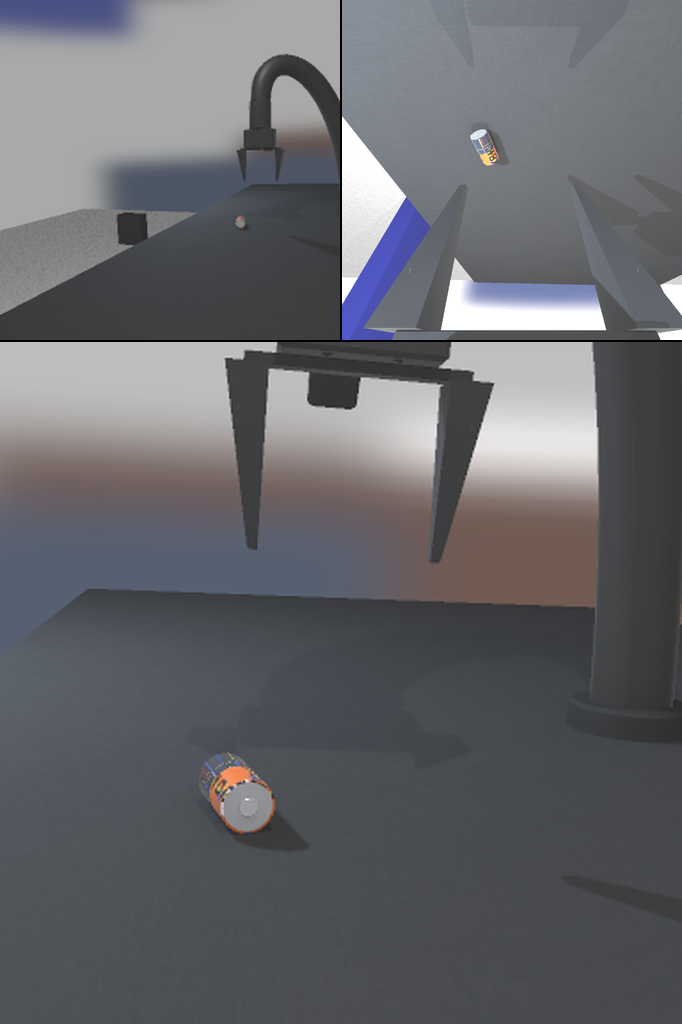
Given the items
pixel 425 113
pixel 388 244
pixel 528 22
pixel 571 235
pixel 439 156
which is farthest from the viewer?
pixel 388 244

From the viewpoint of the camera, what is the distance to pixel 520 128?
0.25 metres

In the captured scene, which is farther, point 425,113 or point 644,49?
point 425,113

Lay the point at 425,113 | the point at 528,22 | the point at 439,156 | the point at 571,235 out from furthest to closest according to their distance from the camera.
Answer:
the point at 571,235 → the point at 439,156 → the point at 425,113 → the point at 528,22

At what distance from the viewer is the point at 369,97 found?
224 mm

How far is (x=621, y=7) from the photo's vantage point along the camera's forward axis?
0.16 metres

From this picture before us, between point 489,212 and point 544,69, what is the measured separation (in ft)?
1.03

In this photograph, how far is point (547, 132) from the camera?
251 millimetres

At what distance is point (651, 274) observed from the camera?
0.69m

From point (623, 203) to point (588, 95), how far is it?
267mm

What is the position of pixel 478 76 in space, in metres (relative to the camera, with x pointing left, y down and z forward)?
(0.040, -0.111, 0.203)

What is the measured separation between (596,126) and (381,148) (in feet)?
1.12

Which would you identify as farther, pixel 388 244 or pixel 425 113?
pixel 388 244

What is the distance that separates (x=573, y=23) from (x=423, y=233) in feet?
6.53

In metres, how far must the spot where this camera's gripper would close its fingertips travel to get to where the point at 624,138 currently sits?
0.20

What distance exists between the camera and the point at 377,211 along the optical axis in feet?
6.70

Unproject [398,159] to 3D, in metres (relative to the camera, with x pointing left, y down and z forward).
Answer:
(0.199, -0.020, 0.297)

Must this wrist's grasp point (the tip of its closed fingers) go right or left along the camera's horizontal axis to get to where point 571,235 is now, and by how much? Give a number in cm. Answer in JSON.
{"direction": "right", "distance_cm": 16.0}

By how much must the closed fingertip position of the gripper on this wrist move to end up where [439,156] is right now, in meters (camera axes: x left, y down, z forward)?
(0.129, -0.036, 0.146)

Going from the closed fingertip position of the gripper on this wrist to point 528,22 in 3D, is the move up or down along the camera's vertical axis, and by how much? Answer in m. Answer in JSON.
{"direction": "up", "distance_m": 0.159}

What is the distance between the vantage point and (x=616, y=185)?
327 mm

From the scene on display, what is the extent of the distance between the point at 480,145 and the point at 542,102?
10.1 cm

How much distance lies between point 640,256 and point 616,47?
0.64 metres

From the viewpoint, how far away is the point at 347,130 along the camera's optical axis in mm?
1273

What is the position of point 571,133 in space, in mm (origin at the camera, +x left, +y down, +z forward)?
(-88, -54, 251)

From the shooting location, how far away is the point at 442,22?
16.9cm
